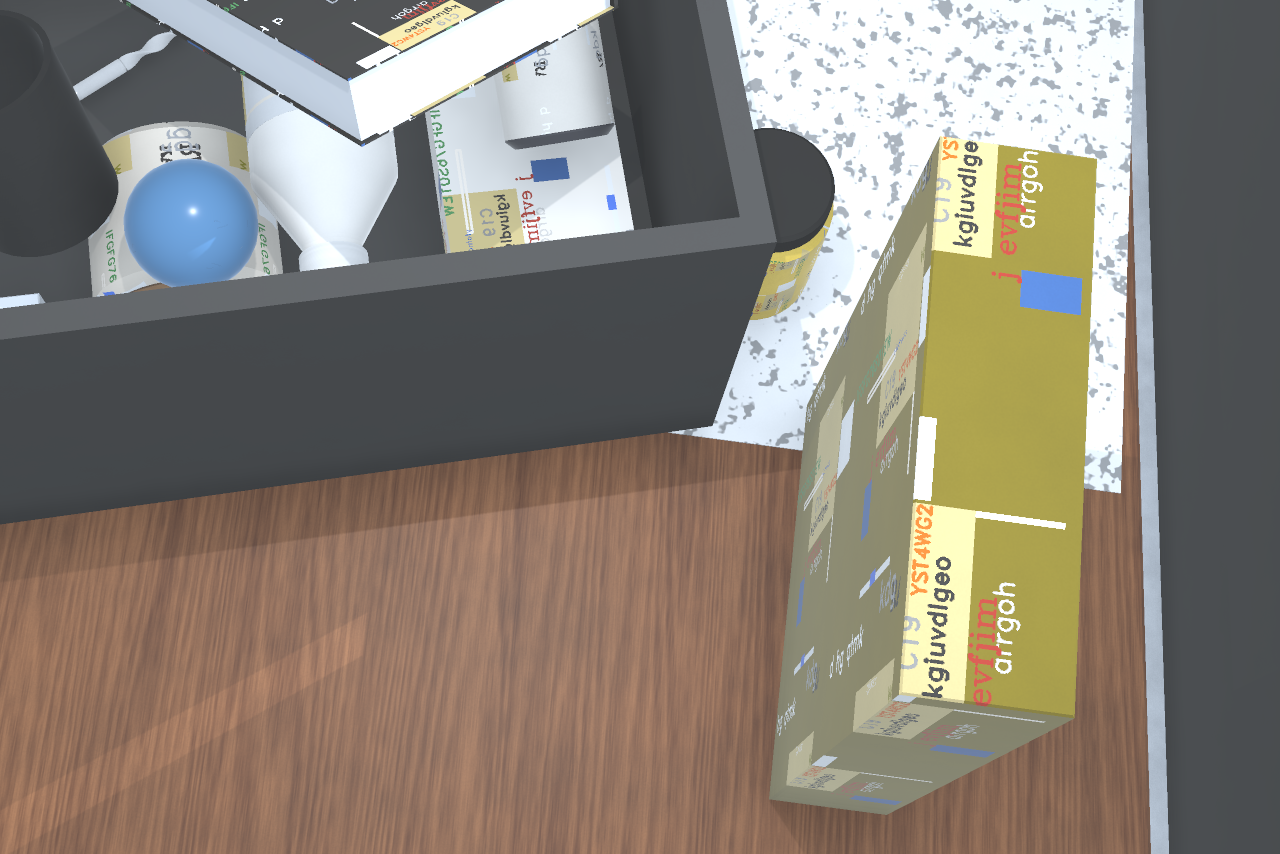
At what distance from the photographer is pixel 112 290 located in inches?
30.97

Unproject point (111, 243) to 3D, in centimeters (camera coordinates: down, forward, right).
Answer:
(-8.3, 78.9, -24.0)

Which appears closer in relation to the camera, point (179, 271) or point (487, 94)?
point (179, 271)

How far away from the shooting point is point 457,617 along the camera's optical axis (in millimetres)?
828

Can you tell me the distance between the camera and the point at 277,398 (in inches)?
28.65

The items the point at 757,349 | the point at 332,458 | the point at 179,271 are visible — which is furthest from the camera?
the point at 757,349

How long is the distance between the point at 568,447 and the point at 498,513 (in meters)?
0.048

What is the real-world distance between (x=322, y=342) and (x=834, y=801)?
314mm

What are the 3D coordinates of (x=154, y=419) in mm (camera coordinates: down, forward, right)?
(-3, 727, -203)

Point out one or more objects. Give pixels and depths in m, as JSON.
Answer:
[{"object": "box", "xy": [944, 491], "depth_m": 0.561}]

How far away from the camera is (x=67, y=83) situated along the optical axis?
0.736 meters

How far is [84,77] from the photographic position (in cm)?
90.0

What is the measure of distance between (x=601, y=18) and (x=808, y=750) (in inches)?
16.77

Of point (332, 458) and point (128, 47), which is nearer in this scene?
point (332, 458)

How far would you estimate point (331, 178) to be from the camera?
2.448 ft

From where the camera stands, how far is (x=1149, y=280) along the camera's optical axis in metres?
1.591

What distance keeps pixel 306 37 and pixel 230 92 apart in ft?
0.906

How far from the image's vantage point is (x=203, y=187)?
732 millimetres
